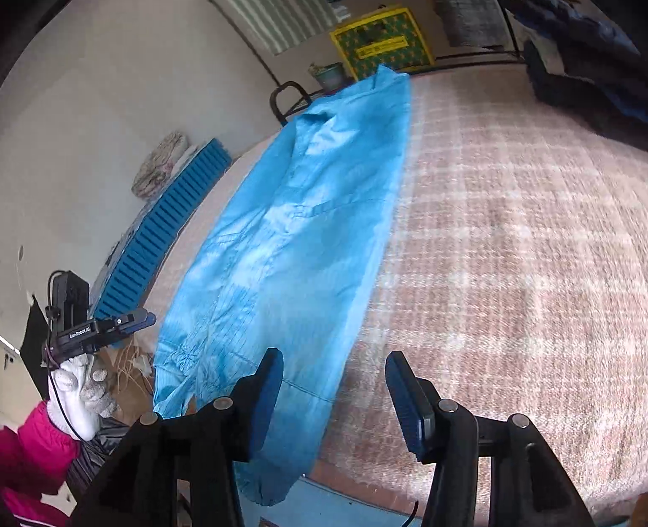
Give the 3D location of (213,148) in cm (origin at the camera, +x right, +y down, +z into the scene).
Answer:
(-95.5, -101.7, 197.8)

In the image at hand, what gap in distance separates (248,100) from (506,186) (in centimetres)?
196.0

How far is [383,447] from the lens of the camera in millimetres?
101

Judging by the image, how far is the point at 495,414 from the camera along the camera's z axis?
0.084m

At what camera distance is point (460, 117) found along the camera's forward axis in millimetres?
244

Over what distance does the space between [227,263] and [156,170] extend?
222.5 cm

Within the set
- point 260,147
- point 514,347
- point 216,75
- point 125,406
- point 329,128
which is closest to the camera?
point 514,347

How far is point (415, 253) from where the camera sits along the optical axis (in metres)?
0.162

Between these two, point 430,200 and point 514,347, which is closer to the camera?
point 514,347

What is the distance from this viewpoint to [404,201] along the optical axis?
0.196m

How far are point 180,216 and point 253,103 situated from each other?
1.006 m

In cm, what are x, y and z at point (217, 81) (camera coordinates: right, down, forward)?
(-78.5, -137.0, 147.1)

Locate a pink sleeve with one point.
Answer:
(28, 465)

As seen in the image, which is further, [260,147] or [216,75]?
[216,75]

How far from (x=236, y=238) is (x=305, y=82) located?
5.024 ft

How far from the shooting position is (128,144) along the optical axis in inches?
75.58

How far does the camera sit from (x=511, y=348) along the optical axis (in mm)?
98

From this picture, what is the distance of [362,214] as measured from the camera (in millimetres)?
209
